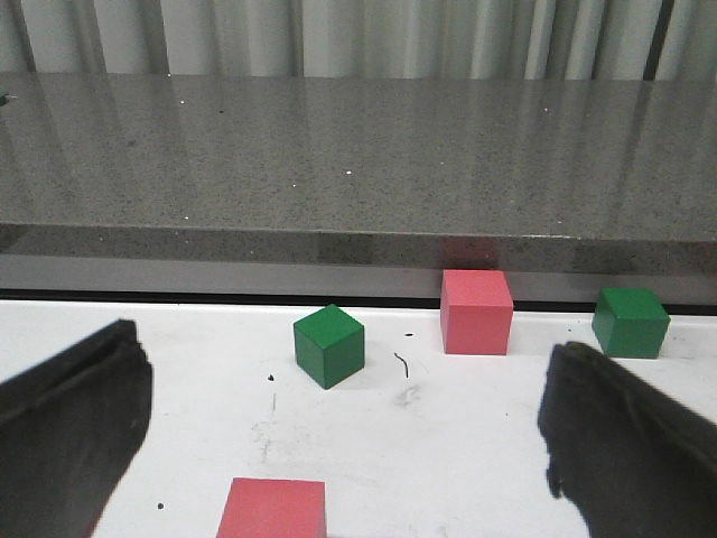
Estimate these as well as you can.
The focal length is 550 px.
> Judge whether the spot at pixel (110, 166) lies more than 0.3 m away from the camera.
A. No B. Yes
B
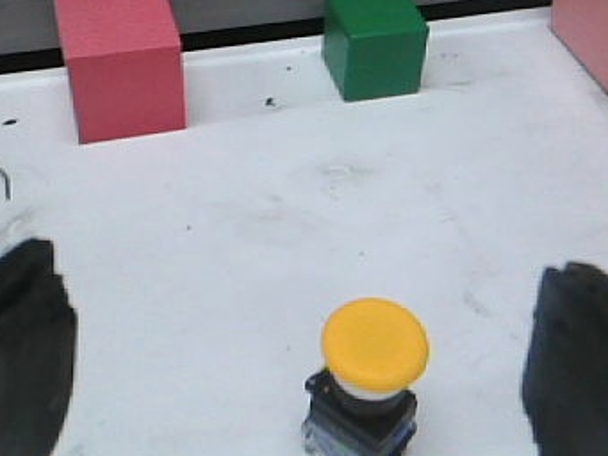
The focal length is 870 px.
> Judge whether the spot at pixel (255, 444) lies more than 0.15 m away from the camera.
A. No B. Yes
B
